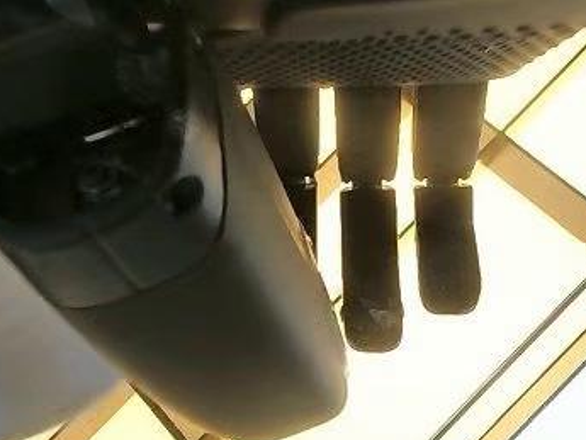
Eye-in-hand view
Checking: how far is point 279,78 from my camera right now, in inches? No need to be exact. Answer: 4 in
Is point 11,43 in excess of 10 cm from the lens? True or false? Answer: false
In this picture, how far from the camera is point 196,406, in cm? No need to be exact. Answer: 8 cm
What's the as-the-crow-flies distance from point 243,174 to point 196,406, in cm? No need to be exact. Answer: 4 cm
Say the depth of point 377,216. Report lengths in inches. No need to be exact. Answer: 6 in
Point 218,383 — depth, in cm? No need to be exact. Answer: 7 cm
